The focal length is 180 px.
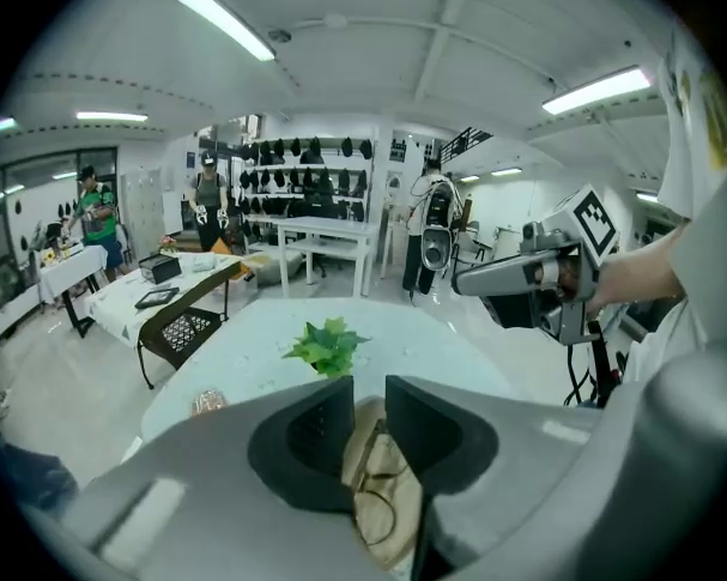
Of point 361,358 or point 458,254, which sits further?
point 458,254

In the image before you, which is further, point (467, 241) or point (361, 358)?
point (467, 241)

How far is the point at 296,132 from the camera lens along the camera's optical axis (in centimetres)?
499.4

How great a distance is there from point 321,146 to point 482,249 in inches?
108.65

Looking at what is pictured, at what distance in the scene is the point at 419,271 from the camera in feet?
6.84

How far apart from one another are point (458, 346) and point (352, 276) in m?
2.12

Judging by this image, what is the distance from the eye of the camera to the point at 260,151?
200.7 cm

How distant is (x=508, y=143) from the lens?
2541mm

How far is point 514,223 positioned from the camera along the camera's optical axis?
3.60 m

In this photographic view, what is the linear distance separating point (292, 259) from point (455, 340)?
201.6 cm

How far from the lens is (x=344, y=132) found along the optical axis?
475.0 centimetres

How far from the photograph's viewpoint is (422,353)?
1.107ft

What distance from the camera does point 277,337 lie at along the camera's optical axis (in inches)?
13.10

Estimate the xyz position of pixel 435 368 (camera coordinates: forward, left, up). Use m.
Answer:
(0.306, -0.132, -0.144)

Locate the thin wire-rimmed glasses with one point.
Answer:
[373,507]

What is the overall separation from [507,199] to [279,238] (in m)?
5.54

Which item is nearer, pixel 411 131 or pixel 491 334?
pixel 491 334

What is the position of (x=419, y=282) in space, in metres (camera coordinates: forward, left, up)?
(2.146, -0.687, 0.101)
